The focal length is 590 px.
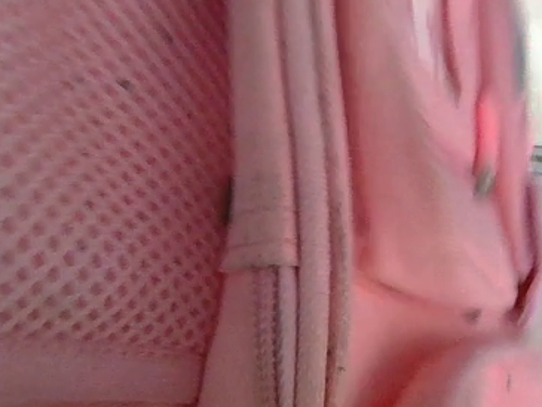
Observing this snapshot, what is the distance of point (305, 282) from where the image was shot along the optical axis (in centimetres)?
8.1

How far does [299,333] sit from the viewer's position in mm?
81

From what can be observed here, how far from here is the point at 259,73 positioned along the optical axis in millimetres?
87

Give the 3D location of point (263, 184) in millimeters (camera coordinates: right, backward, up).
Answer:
(-1, -84, 3)

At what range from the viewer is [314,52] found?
0.292ft

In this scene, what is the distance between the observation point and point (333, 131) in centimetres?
8.8

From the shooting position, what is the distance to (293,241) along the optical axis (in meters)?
0.082

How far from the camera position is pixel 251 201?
8.5 cm

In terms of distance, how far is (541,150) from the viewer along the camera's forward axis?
2.324 ft

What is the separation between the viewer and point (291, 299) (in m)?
0.080
